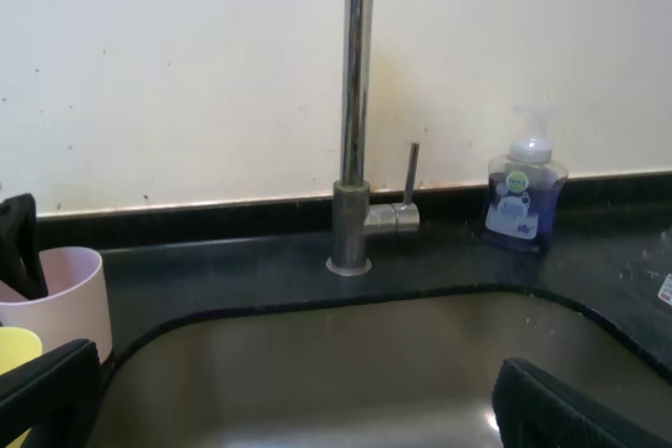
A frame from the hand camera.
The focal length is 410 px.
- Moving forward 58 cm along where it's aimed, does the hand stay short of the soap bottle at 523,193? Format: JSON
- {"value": false}
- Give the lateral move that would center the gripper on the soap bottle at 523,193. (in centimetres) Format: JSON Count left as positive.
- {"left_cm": -19.3}
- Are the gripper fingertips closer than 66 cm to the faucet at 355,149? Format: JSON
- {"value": true}
